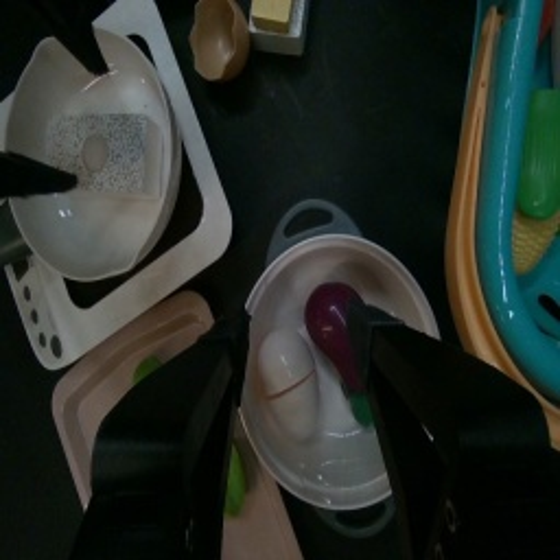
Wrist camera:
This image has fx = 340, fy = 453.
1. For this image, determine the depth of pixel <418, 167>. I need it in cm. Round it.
25 centimetres
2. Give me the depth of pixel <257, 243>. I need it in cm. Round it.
27 centimetres
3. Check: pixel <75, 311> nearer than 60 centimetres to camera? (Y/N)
Y
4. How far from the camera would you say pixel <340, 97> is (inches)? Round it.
10 inches
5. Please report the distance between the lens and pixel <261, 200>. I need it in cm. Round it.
27 centimetres
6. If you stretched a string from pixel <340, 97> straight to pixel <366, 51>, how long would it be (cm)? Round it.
3 centimetres
